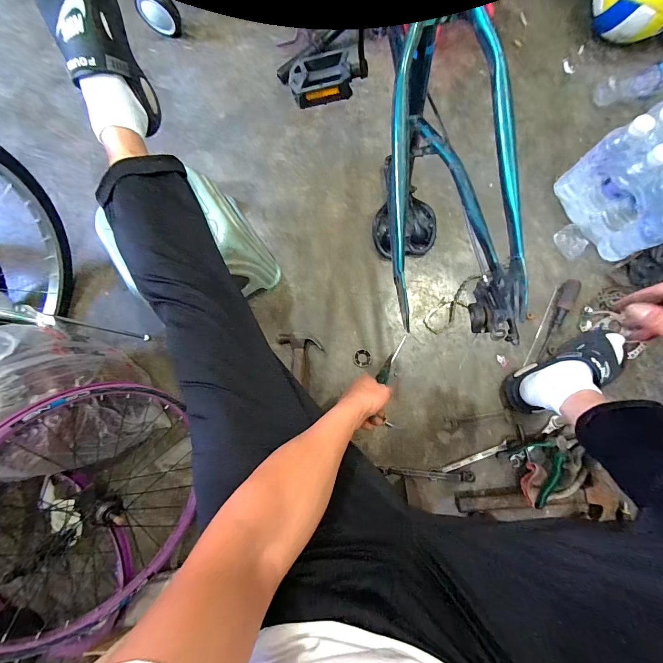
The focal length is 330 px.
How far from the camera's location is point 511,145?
33.8cm

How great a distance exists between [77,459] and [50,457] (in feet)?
0.13

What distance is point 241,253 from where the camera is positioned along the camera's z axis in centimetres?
62.9

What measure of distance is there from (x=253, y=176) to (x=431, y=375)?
679mm

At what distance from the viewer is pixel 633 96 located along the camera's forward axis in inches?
31.35

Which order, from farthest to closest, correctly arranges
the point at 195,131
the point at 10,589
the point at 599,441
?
the point at 195,131, the point at 10,589, the point at 599,441

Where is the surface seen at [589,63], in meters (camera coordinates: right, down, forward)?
(0.668, -0.695, 0.852)

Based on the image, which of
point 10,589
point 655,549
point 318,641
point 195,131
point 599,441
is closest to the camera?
point 318,641

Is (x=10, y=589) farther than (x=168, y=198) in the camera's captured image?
Yes

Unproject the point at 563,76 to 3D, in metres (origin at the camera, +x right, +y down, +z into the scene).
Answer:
(0.613, -0.673, 0.867)

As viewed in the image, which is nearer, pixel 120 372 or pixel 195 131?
pixel 120 372

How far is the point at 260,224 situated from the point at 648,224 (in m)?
0.83

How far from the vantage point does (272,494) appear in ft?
1.04

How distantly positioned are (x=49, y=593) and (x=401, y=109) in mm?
1092

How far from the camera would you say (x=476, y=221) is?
441mm

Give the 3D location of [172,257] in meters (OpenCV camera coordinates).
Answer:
(-0.246, -0.115, 0.509)

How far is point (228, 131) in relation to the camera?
879mm

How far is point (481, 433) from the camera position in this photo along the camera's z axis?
74.0cm

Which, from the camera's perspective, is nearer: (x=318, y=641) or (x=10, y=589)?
(x=318, y=641)

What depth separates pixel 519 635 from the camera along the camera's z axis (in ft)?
1.04

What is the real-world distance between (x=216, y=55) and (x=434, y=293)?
893 mm

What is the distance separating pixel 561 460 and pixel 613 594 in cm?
44.4

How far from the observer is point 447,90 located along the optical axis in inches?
33.05
